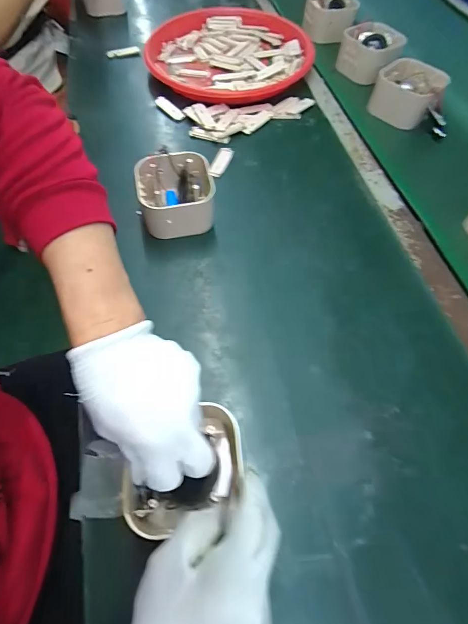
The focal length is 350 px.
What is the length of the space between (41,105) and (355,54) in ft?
1.884

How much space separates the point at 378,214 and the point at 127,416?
0.405m

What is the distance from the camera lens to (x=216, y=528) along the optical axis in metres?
0.244

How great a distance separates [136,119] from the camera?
52.8cm

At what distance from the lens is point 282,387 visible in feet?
1.182

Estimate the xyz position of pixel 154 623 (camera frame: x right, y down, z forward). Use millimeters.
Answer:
(-48, 183, 223)

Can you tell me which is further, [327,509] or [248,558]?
[327,509]

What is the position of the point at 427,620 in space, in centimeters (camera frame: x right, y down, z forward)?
(14.3, 22.8, 29.3)

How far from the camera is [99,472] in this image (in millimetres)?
245

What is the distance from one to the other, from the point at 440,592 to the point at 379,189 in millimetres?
432

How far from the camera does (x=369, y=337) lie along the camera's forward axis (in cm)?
38.4

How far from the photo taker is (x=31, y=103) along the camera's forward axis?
0.241 metres

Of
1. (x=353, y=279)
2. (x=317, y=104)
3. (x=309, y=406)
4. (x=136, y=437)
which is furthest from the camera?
(x=317, y=104)

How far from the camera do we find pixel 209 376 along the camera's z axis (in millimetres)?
359

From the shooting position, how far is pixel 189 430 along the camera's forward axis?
9.46 inches

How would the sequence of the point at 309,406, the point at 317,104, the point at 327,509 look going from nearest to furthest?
the point at 327,509, the point at 309,406, the point at 317,104

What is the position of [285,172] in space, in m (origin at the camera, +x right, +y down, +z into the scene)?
(0.074, -0.205, 0.501)

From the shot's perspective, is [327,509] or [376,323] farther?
[376,323]

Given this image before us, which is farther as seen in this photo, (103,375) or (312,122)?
(312,122)

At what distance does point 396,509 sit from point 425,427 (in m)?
0.076

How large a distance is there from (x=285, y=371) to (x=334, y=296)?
0.104m

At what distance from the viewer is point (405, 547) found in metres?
0.312

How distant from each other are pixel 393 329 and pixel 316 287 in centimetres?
9.0
